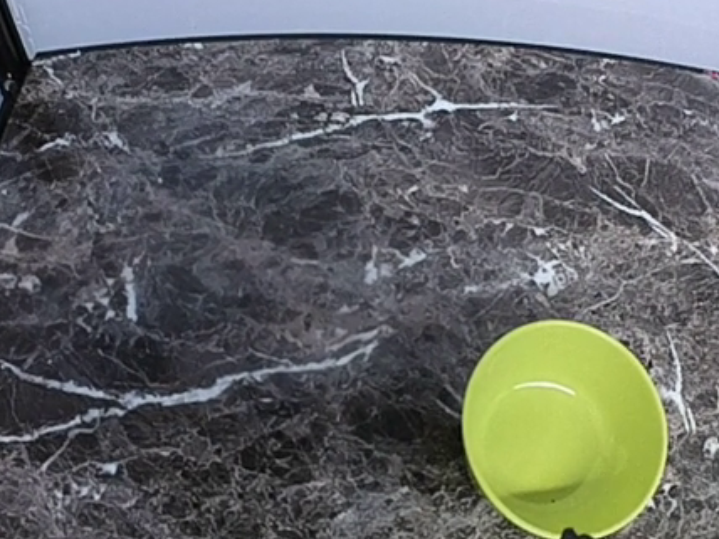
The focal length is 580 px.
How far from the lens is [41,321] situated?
1.032ft

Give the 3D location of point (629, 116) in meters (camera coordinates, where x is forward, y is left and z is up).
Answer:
(0.466, -0.242, 0.135)

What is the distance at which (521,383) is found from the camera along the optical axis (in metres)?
0.306

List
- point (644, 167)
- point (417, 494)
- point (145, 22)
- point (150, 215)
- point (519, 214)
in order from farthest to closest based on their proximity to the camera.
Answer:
point (145, 22) → point (644, 167) → point (519, 214) → point (150, 215) → point (417, 494)

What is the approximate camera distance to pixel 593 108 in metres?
0.465

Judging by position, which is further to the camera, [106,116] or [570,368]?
[106,116]

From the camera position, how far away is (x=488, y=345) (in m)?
0.337

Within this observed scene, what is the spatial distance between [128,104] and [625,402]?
1.328 ft

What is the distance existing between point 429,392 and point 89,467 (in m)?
0.192

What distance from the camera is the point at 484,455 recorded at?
11.28 inches

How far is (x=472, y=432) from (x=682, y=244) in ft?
0.804

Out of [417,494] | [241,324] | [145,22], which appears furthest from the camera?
[145,22]

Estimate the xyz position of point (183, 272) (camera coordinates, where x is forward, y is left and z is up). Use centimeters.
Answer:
(34.3, 10.8, -0.2)

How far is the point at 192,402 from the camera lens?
30.1 cm

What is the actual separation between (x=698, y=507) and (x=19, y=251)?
1.530 feet

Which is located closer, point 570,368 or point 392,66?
point 570,368

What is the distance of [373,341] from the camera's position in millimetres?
332

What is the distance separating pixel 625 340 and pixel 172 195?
12.43 inches

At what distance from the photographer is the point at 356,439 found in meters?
0.300

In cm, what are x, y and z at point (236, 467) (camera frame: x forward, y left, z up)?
(28.5, 6.4, -10.4)

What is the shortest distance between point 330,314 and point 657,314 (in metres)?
0.224

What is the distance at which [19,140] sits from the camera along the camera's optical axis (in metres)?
0.390

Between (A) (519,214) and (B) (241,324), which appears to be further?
(A) (519,214)
